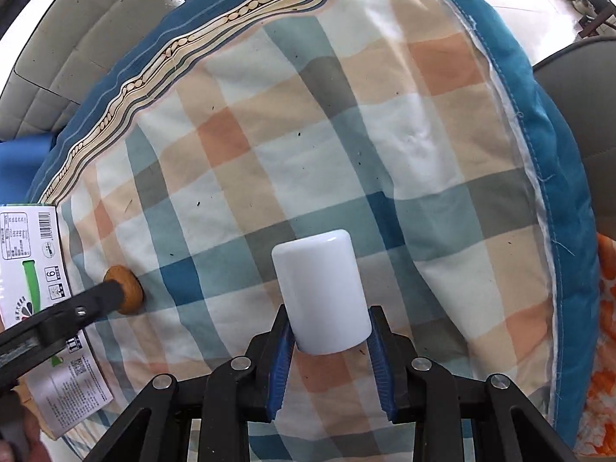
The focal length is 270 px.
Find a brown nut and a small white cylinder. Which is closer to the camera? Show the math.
Brown nut: at (118, 273), depth ≈ 15.9 cm
Small white cylinder: at (316, 269), depth ≈ 9.1 cm
Depths: 9.1 < 15.9
Closer: small white cylinder
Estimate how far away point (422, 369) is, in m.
0.072
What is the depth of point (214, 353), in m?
0.159
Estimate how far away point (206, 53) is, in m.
0.128
